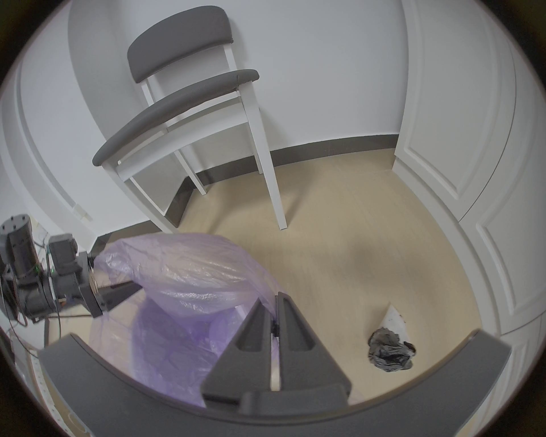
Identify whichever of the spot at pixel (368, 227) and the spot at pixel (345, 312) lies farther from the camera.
The spot at pixel (368, 227)
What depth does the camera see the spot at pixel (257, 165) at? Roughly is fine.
749 mm
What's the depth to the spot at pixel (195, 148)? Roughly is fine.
633 mm
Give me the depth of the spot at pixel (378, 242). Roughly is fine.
394 mm
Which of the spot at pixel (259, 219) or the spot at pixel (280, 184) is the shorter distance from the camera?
The spot at pixel (259, 219)
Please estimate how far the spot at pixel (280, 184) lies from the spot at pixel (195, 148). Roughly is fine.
463 mm
